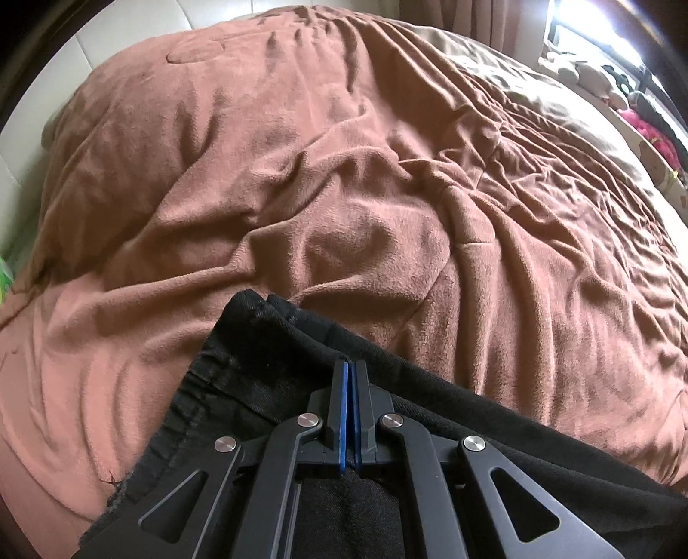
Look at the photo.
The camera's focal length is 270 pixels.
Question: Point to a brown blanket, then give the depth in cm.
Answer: (344, 172), 16.4 cm

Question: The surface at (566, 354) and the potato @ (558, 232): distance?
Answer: This photo doesn't show any potato.

